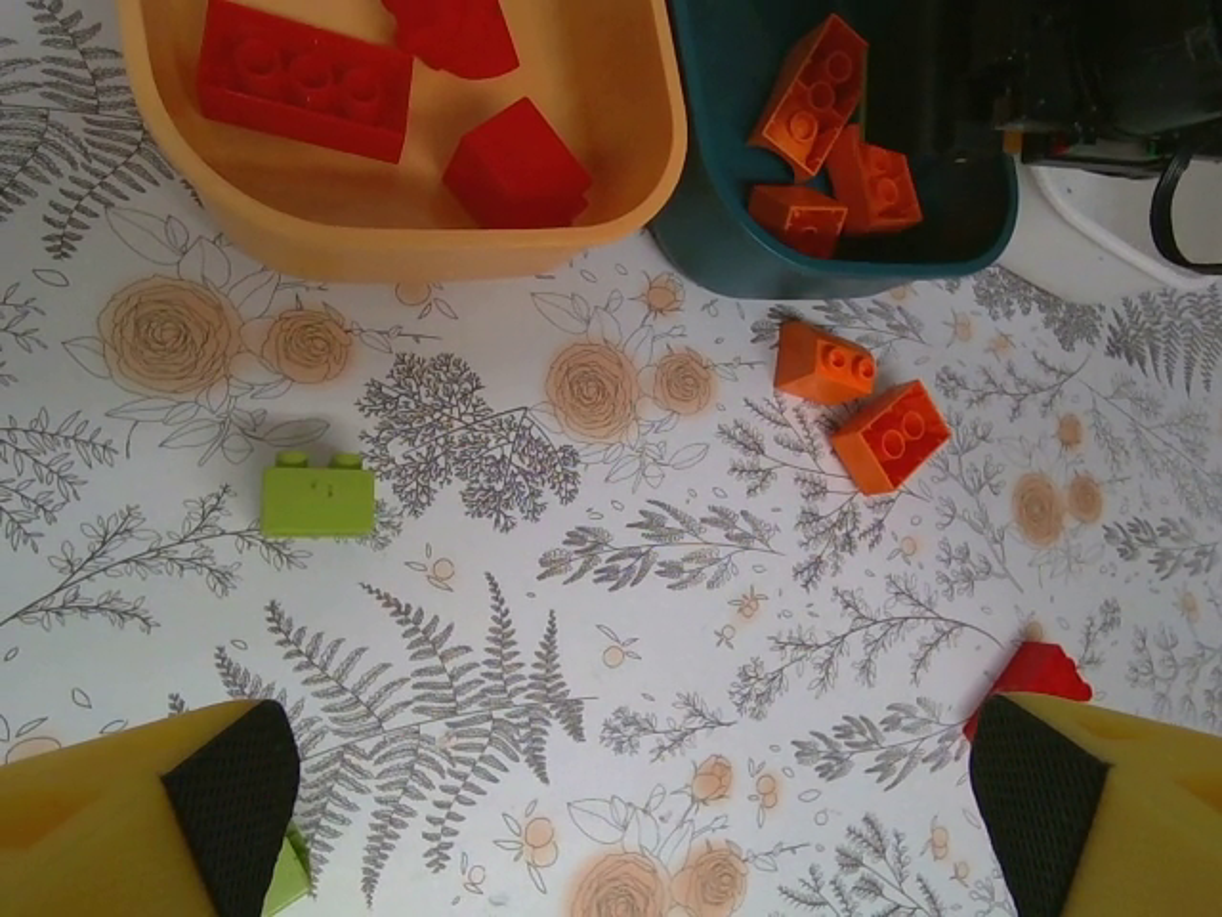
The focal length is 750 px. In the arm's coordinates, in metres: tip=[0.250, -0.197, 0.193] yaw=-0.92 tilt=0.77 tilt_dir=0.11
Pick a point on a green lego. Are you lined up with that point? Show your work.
Green lego: at (317, 499)
Where the gripper would land if lowered straight down: (397, 652)
Error right in the image ~ -0.030 m
Error up in the image ~ 0.047 m
Image right, in the arm's axes = (cos(yaw), sin(yaw)) = (cos(-0.92), sin(-0.92)) = (0.606, -0.796)
Image up, in the arm's axes = (-sin(yaw), cos(yaw)) = (0.796, 0.606)
Move = error right * image right + error up * image up = -0.030 * (0.606, -0.796) + 0.047 * (0.796, 0.606) = (0.019, 0.052) m
Goal = tip + move = (0.250, -0.197) + (0.019, 0.052) = (0.269, -0.145) m
Distance to move = sqrt(0.019**2 + 0.052**2) = 0.055 m
Lined up (within 0.02 m)? 0.055 >= 0.02, so no
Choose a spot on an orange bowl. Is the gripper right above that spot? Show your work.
Orange bowl: at (401, 239)
Where the gripper would land if lowered straight down: (397, 652)
Error right in the image ~ -0.014 m
Error up in the image ~ 0.115 m
Image right, in the arm's axes = (cos(yaw), sin(yaw)) = (cos(-0.92), sin(-0.92)) = (0.606, -0.796)
Image up, in the arm's axes = (-sin(yaw), cos(yaw)) = (0.796, 0.606)
Move = error right * image right + error up * image up = -0.014 * (0.606, -0.796) + 0.115 * (0.796, 0.606) = (0.083, 0.081) m
Goal = tip + move = (0.250, -0.197) + (0.083, 0.081) = (0.333, -0.116) m
Distance to move = sqrt(0.083**2 + 0.081**2) = 0.116 m
Lined up (within 0.02 m)? 0.116 >= 0.02, so no
